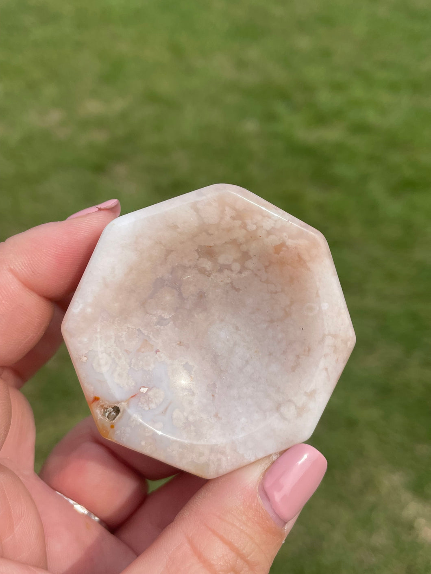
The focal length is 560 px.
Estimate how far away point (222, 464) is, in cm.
10.9
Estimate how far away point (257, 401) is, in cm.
11.3
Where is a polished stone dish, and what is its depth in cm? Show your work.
Pixel: (209, 331)
Edges: (122, 443), (294, 219)
Size in pixels = sqrt((294 - 122)^2 + (443 - 219)^2) = 282 px
Real size ≈ 5.7 cm
Depth = focal length * real size / size in pixels = 560 * 5.7 / 282 = 11.3 cm
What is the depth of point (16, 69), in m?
0.199
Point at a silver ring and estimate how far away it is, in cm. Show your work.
Pixel: (84, 511)
Edges: (55, 490), (108, 528)
Size in pixels = sqrt((108 - 55)^2 + (528 - 490)^2) = 65 px
Real size ≈ 1.6 cm
Depth = focal length * real size / size in pixels = 560 * 1.6 / 65 = 13.8 cm
